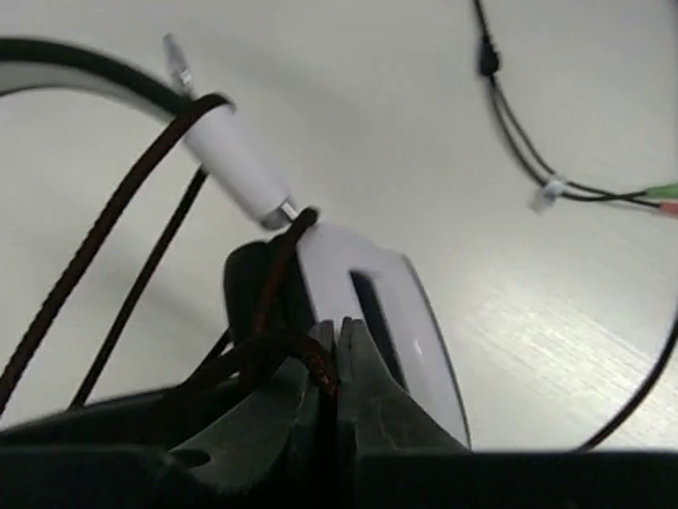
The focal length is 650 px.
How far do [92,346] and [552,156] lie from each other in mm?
307

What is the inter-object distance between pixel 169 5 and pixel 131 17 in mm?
27

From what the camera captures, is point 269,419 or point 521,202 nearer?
point 269,419

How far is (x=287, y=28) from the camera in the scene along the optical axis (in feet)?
1.43

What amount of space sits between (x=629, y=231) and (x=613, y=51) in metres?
0.13

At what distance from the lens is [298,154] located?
0.41 m

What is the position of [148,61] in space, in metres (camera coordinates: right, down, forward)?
(-0.127, -0.129, 0.435)

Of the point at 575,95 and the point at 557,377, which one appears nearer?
the point at 557,377

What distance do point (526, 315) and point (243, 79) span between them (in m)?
0.24

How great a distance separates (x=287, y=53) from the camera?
43.2 cm

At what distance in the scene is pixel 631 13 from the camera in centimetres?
43.1

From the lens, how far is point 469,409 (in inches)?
14.62

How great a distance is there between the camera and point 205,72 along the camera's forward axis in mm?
431

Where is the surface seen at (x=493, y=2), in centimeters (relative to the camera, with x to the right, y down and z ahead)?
(10.6, -17.2, 43.7)

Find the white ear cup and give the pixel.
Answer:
(408,331)

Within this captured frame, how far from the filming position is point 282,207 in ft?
0.61

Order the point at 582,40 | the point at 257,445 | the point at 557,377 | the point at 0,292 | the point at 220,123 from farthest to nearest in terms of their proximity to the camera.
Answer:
the point at 582,40 > the point at 0,292 > the point at 557,377 > the point at 220,123 > the point at 257,445

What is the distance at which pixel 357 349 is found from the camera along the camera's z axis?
0.400ft
